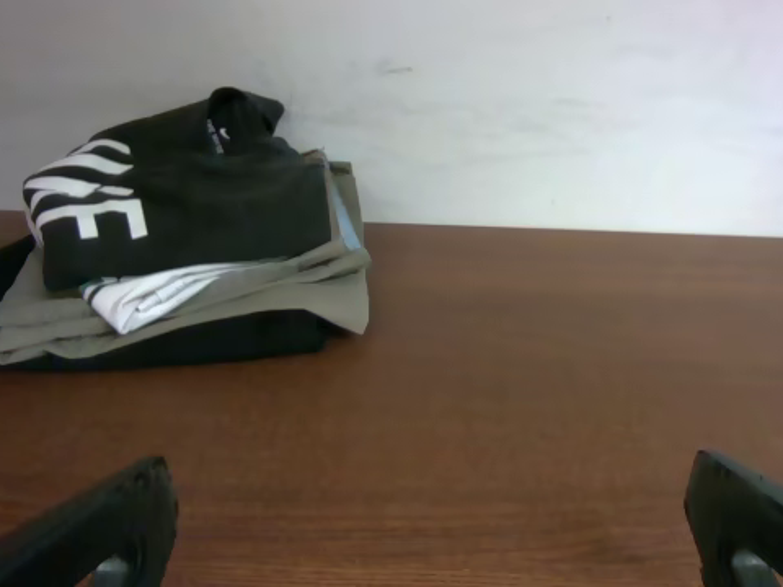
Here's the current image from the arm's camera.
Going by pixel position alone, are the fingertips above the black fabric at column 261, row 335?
no
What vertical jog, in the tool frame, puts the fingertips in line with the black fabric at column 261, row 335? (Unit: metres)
down by 0.121
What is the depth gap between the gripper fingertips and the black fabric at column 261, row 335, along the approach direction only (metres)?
0.258
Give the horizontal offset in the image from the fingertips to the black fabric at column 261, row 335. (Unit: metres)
left by 0.125
